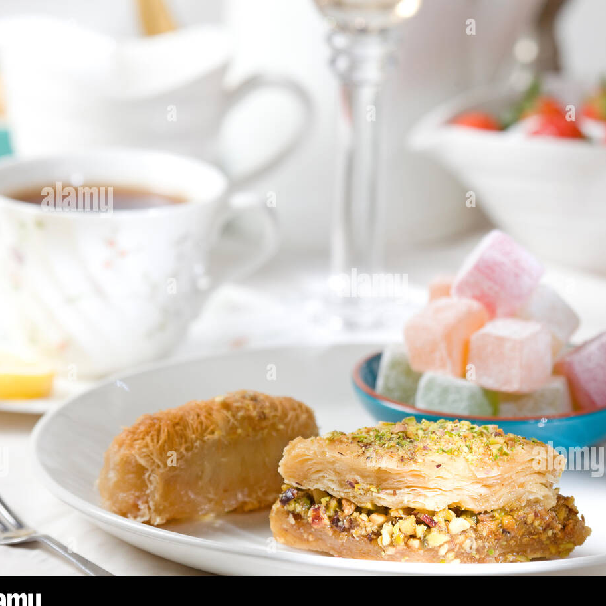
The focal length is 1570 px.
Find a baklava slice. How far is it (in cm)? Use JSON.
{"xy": [426, 496], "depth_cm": 45.0}
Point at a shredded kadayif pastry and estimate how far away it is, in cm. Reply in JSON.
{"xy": [202, 456], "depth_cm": 48.7}
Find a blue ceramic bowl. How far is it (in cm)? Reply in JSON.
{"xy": [527, 428], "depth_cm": 50.8}
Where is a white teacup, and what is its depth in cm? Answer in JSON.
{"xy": [109, 254], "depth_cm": 59.8}
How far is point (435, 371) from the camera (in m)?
0.530
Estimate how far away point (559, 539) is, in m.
0.458
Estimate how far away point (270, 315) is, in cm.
70.6
